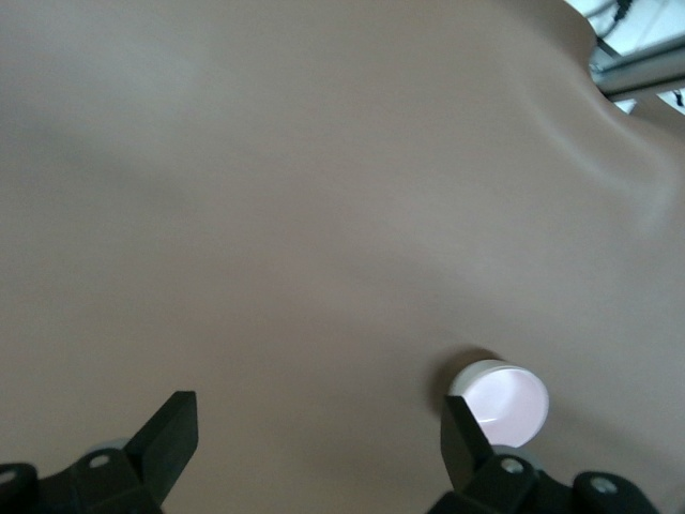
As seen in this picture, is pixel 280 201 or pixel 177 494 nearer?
pixel 280 201

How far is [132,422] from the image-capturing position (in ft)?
1.666

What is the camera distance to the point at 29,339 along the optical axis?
0.474m

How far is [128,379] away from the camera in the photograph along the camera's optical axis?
49.8 cm

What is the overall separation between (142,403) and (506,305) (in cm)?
47.7

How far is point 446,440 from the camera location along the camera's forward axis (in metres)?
0.142

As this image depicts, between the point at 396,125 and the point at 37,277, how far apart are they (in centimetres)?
44.2

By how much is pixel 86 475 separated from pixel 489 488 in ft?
0.322

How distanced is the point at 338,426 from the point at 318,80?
0.428m

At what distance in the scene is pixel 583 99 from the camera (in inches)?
19.70

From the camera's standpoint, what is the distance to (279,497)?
553 millimetres

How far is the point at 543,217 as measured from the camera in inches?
20.75

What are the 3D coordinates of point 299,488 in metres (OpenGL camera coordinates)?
(-0.063, -0.305, -0.554)

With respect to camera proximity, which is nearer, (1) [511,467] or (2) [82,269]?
(1) [511,467]

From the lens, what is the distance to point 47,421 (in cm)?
49.4

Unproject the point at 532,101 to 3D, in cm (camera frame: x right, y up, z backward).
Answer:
(22.4, 19.3, -49.5)

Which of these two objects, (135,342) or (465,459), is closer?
(465,459)

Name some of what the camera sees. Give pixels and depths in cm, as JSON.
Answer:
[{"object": "white bowl", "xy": [471, 378], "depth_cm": 52.4}]
